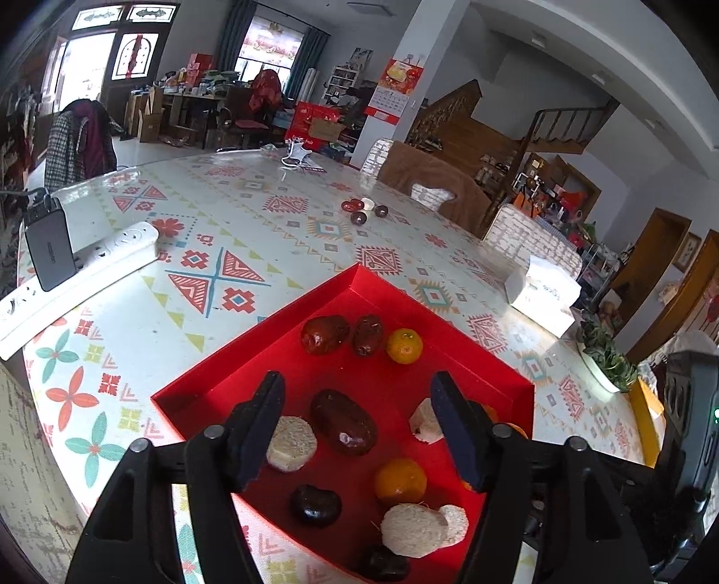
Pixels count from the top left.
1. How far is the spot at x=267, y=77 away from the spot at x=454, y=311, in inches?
I get 142.1 in.
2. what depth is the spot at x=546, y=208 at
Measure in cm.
Estimated at 238.6 cm.
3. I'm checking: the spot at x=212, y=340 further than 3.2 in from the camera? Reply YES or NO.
YES
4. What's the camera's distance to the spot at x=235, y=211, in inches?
It's about 14.2 in away.
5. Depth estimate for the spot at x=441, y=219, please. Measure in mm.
I'd say 695 mm.
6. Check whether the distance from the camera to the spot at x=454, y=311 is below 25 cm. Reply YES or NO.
NO
